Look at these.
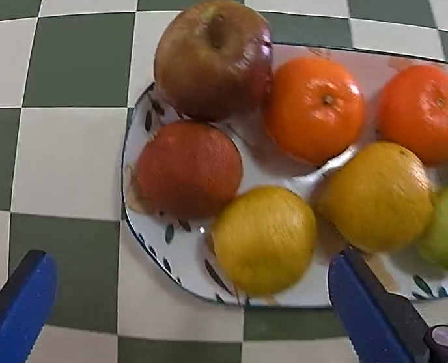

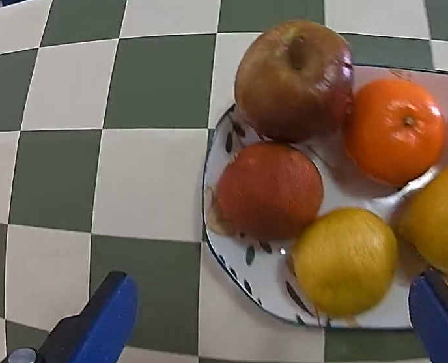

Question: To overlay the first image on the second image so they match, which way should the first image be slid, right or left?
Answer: right

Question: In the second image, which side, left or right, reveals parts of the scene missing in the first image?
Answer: left

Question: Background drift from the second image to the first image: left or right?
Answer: left

